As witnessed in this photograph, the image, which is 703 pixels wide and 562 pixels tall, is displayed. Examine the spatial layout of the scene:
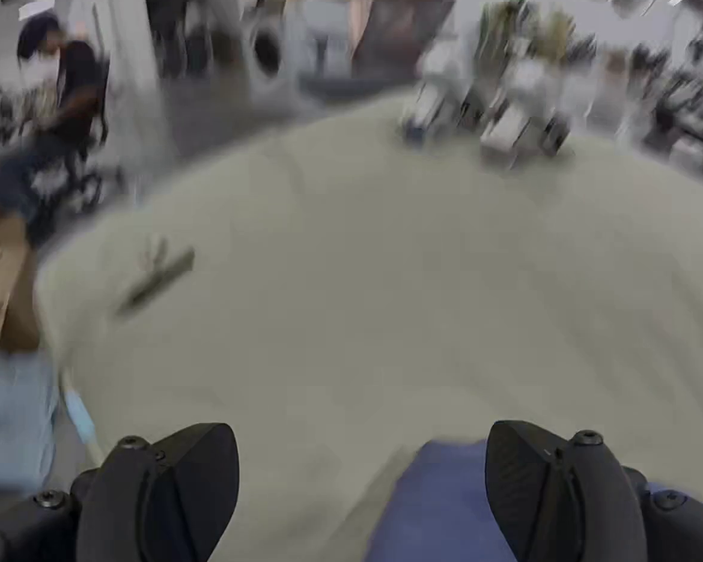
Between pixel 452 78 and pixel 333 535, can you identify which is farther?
pixel 452 78

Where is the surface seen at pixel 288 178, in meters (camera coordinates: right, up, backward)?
(-0.106, 0.172, -0.549)

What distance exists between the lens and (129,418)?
0.237m

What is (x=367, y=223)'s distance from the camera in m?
0.430

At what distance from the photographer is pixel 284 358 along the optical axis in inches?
11.17

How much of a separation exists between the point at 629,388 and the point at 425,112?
1.901ft

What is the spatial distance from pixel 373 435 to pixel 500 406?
0.100m

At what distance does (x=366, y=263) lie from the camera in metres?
0.371

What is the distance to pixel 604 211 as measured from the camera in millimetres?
430

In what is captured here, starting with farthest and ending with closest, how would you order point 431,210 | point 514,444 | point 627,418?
1. point 431,210
2. point 627,418
3. point 514,444

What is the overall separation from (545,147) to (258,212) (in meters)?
0.591

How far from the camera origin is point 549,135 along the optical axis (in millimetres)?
564

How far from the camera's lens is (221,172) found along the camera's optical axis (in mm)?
594

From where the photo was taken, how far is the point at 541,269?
13.52 inches

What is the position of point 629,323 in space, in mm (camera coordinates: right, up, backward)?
(286, -46, -274)

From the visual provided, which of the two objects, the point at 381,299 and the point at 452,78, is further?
the point at 452,78

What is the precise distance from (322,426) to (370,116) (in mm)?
764

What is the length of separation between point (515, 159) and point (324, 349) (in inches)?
18.97

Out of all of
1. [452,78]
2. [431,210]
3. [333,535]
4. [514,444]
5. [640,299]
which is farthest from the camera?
[452,78]

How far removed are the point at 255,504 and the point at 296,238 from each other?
299 mm

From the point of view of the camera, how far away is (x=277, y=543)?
17.3 centimetres

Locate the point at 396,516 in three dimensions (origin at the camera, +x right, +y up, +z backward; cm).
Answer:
(2.6, -14.1, -17.2)
